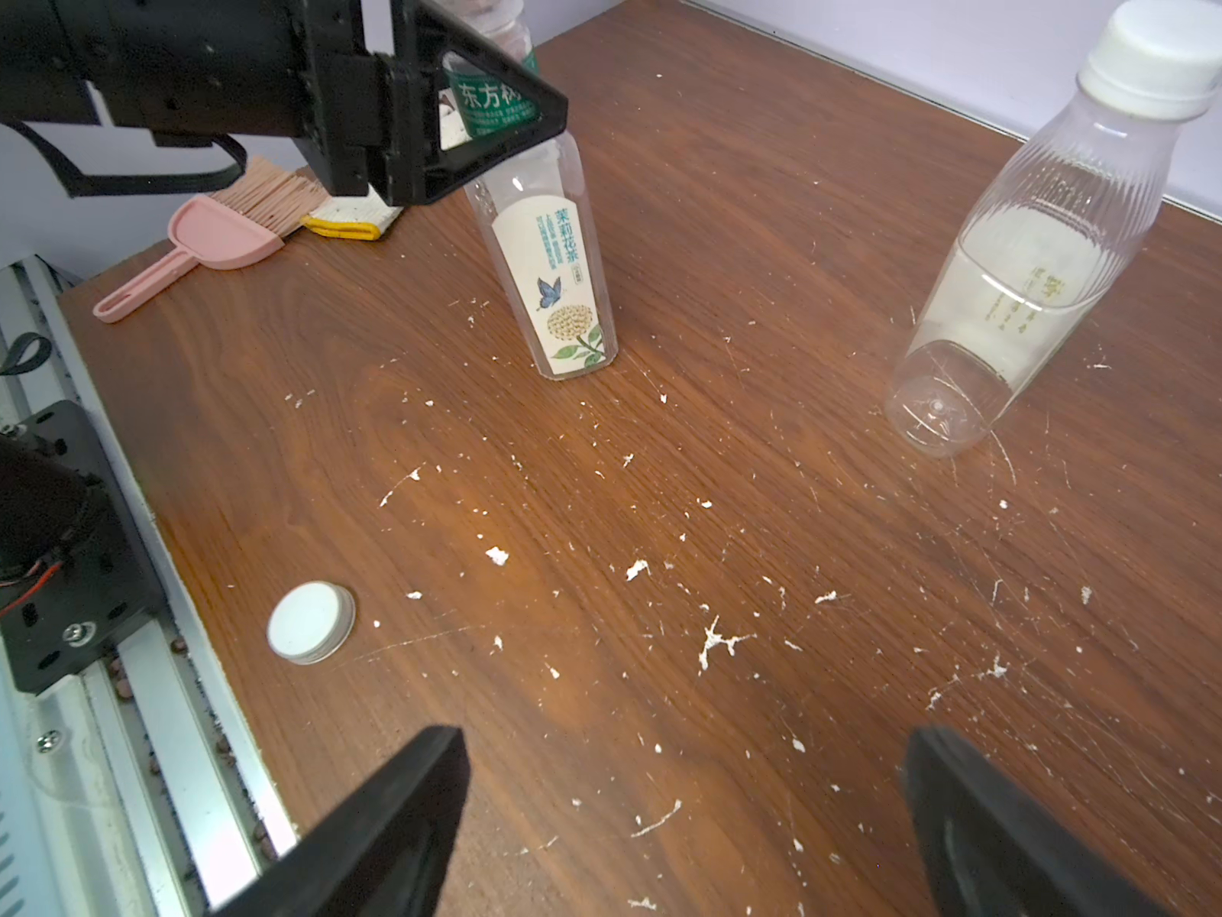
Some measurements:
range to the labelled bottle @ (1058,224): 200 mm
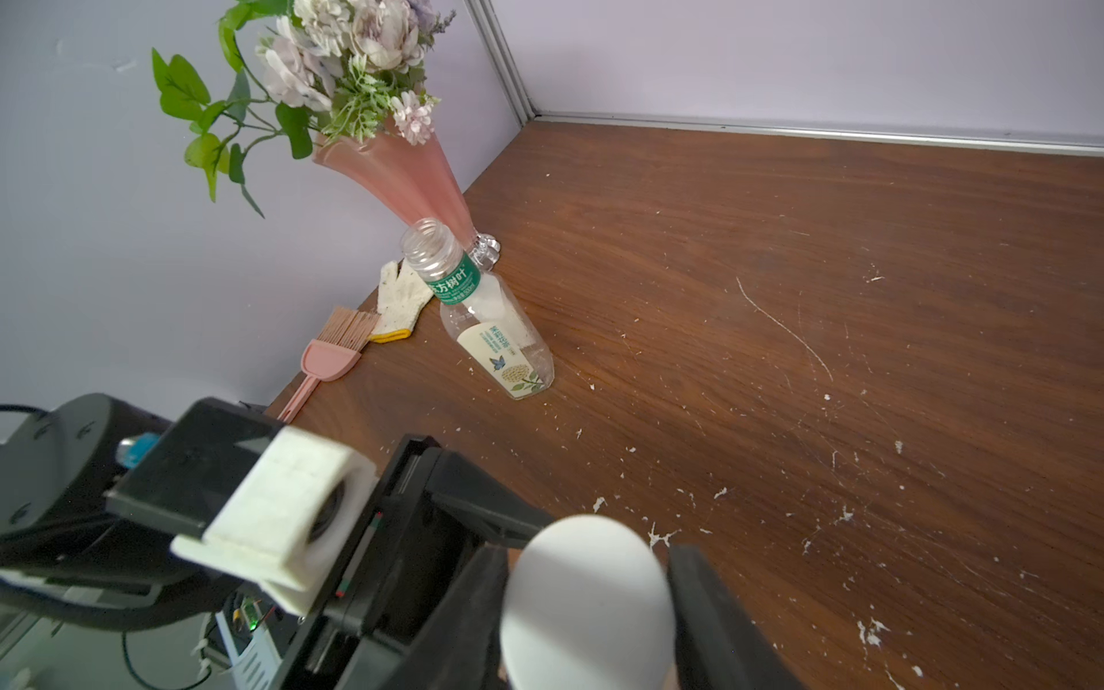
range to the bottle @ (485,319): 342 mm
